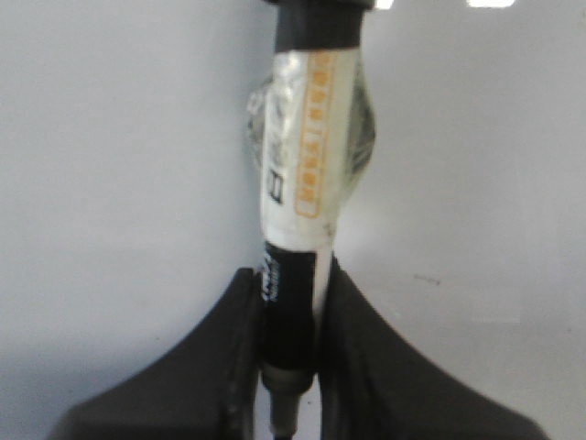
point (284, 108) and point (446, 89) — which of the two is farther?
point (446, 89)

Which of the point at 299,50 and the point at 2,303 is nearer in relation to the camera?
the point at 299,50

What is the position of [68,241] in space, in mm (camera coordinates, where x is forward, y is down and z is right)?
(157, 14, -78)

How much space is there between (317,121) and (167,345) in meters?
0.106

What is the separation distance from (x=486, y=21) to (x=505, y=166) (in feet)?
0.147

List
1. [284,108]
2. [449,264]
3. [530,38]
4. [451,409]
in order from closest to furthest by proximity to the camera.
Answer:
[451,409] → [284,108] → [530,38] → [449,264]

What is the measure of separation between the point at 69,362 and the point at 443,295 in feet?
0.465

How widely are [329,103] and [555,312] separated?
5.07 inches

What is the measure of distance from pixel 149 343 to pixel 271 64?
109mm

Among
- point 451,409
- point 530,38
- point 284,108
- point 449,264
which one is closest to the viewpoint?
point 451,409

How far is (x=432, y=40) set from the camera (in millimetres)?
134

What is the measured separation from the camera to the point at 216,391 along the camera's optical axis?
0.211 ft

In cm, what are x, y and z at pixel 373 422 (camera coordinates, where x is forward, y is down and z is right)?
(6.5, 3.2, 1.1)

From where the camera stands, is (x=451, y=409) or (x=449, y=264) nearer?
(x=451, y=409)

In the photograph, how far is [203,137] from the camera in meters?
0.144

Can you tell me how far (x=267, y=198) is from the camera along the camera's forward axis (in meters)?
0.094

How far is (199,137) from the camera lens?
14.4 centimetres

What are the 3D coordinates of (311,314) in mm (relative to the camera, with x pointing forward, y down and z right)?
(103, 26, 4)

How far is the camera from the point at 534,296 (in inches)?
6.23

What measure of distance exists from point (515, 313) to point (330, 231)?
0.337 ft

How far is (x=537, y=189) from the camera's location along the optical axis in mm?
147

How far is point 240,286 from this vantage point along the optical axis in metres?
0.108

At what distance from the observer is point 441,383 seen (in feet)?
0.230
